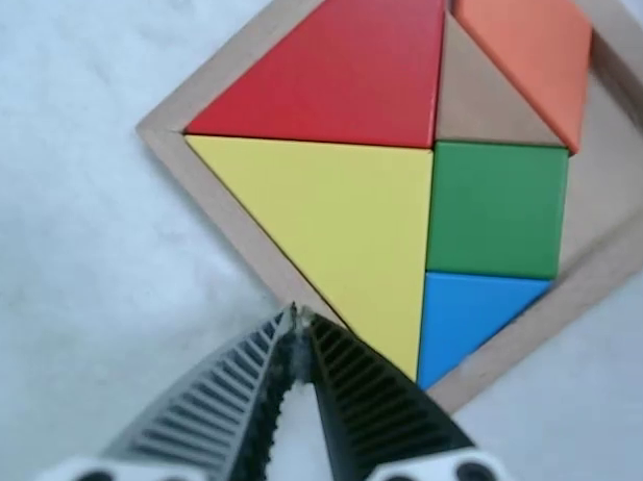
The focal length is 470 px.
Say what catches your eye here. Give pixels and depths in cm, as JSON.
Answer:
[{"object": "tan triangle", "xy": [481, 98], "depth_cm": 11.7}, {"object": "red triangle", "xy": [346, 72], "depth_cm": 11.8}, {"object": "yellow triangle", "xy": [335, 227], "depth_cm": 12.1}]

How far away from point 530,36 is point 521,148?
2.7 centimetres

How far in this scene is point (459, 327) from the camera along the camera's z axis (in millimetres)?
121

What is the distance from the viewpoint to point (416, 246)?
12.0 centimetres

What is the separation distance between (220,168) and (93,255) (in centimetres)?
4.6

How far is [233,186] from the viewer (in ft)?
0.400

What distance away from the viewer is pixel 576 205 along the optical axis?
12.5 centimetres

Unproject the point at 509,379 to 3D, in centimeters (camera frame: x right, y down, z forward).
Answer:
(5.1, 3.8, 13.1)

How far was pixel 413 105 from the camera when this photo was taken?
0.118 m

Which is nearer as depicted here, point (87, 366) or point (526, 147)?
point (526, 147)

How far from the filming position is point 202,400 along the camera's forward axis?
0.094 meters

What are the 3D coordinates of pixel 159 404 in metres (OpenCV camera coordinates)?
(-0.031, 0.032, 0.092)

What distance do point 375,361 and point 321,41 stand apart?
0.079 meters

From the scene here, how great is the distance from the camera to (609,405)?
13.2cm

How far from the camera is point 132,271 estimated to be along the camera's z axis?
13.3cm

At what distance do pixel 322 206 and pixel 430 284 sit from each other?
0.034 meters
